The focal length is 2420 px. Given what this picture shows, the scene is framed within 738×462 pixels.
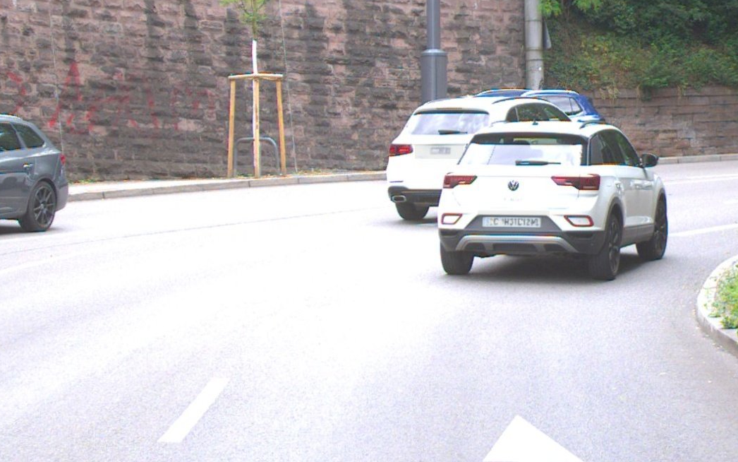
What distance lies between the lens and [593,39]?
171 ft

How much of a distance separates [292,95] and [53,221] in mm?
16572

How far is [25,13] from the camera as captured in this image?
136ft

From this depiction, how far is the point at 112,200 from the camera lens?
3625cm

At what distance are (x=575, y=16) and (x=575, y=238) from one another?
29.1 m

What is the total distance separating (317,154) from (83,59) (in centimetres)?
579

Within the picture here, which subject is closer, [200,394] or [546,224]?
[200,394]

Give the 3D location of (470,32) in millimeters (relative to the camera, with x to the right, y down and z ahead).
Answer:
(2067, -4035, 49325)

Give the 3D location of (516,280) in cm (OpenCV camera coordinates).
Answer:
(146, 49, 2403)

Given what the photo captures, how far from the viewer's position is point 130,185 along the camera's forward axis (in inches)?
1536

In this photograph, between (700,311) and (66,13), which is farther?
(66,13)

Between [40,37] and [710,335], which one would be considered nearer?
[710,335]

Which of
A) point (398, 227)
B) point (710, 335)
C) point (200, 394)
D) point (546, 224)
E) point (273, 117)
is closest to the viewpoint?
point (200, 394)

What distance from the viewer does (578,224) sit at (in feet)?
75.8

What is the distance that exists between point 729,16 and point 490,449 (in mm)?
42794

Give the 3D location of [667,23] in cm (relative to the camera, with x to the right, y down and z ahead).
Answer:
(662, -457, 5347)

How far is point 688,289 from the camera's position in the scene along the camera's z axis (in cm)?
2347

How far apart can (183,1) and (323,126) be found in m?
3.91

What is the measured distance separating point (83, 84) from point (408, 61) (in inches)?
325

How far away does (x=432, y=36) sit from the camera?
48.7m

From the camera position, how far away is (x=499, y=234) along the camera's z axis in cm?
2347

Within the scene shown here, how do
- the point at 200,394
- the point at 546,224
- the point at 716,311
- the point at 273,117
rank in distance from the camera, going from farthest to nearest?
the point at 273,117, the point at 546,224, the point at 716,311, the point at 200,394

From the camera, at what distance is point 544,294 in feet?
74.9
